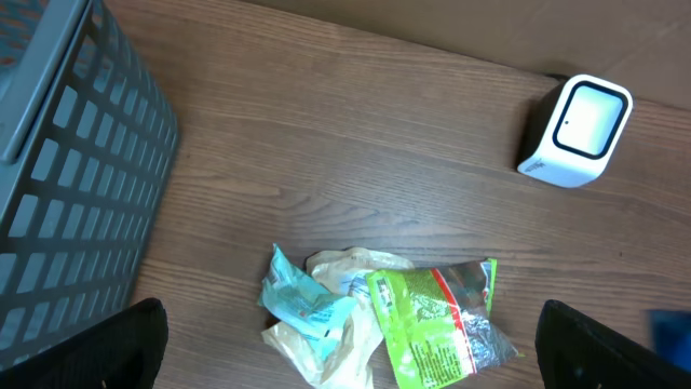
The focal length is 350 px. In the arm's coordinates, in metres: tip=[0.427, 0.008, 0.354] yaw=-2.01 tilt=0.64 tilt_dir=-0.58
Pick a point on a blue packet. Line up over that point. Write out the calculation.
Blue packet: at (296, 298)
Spot straight below the gripper: (316, 273)
Offset right in the image ≈ -0.022 m
Offset up in the image ≈ -0.026 m
Image right, in the arm's axes = (cos(yaw), sin(yaw)) = (cos(-2.01), sin(-2.01)) = (-0.425, -0.905)
Image up, in the arm's axes = (-sin(yaw), cos(yaw)) = (0.905, -0.425)
Move = offset right × image right + offset up × image up = -0.022 × (-0.425, -0.905) + (-0.026) × (0.905, -0.425) = (-0.014, 0.031) m
Goal = tip + move = (0.427, 0.008) + (-0.014, 0.031) = (0.413, 0.039) m
Length of the move = √((-0.014)² + 0.031²) = 0.034 m
Lined up already (within 0.02 m)? 0.034 ≥ 0.02, so no
